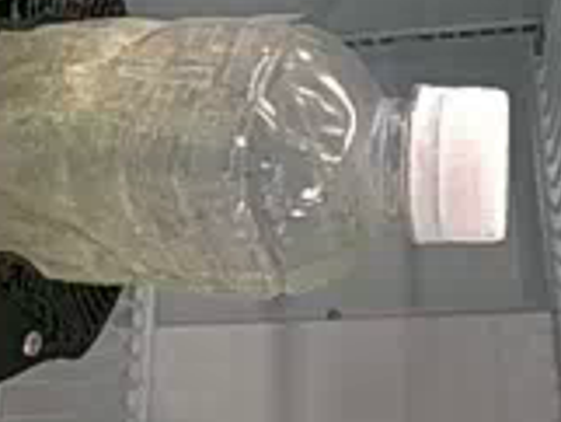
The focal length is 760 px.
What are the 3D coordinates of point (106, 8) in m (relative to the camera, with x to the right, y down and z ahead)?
(-0.039, -0.046, 0.175)

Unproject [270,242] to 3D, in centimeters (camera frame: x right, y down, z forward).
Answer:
(-0.2, 0.6, 14.2)

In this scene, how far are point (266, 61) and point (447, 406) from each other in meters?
0.383

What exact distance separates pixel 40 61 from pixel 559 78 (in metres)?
0.365

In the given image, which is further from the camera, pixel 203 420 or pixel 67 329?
pixel 203 420

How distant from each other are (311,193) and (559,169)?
0.355 m

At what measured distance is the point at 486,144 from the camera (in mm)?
140

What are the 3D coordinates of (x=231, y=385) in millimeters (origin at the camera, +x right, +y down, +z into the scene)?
(-30, 113, 516)

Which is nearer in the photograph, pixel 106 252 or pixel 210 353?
pixel 106 252

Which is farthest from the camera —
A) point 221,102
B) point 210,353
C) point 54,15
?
point 210,353

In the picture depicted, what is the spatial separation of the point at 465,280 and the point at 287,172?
39.7cm

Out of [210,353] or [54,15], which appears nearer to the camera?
[54,15]

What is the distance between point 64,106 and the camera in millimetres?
144

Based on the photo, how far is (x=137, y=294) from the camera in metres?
0.533

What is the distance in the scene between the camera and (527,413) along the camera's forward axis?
0.463 m

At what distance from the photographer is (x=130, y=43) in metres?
0.150

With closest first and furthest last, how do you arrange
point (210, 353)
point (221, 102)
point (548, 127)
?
point (221, 102) → point (548, 127) → point (210, 353)

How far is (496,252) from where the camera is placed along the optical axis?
1.674 ft

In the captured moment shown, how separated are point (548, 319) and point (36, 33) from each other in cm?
39.9

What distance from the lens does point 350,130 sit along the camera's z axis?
0.143 meters

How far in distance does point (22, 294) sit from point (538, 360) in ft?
1.264

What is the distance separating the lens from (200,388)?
0.520 m

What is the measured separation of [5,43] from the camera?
150mm
